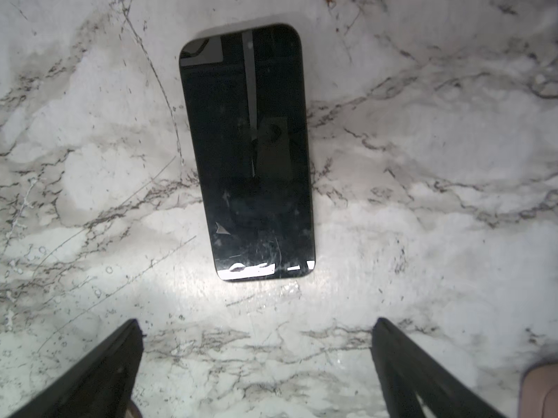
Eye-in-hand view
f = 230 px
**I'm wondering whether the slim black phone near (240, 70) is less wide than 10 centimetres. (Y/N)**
Y.

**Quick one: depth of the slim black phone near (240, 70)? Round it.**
14 centimetres.

